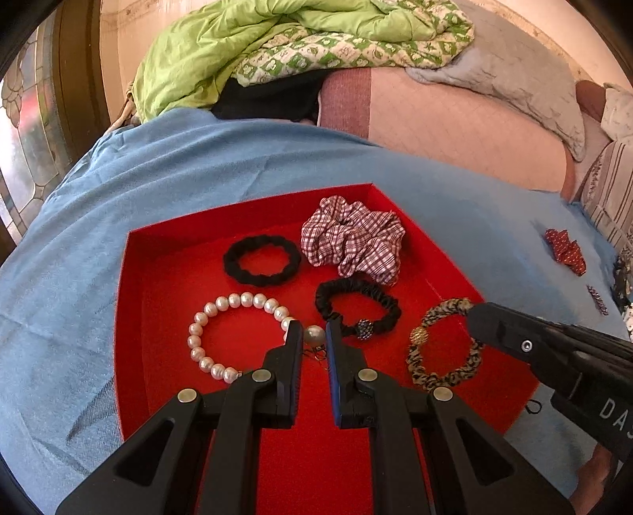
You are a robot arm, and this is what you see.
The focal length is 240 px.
the checked scrunchie located at (x=352, y=238) physical width	7.9 centimetres
distance camera to the red tray located at (x=135, y=301)	14.2 centimetres
the checked scrunchie located at (x=352, y=238) camera range	17.4 centimetres
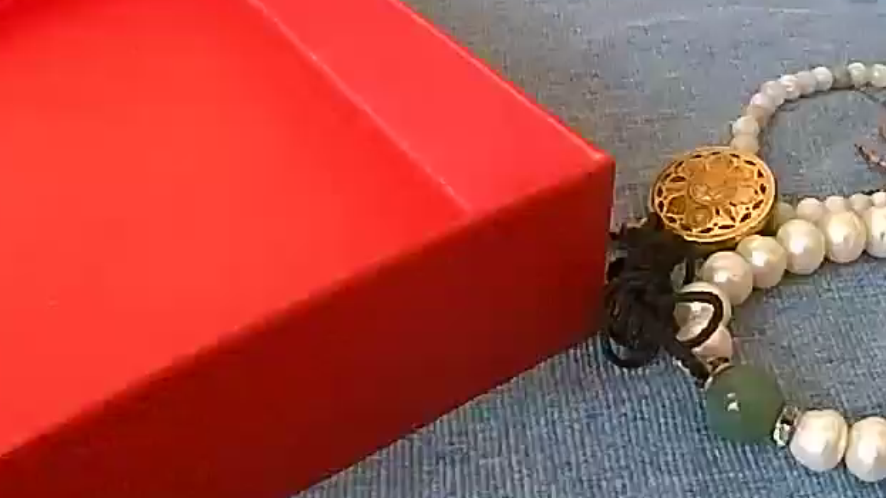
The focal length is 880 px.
the gold medallion located at (x=713, y=191) physical width	2.4 centimetres
distance camera to the gold medallion located at (x=713, y=191)	16.1 centimetres
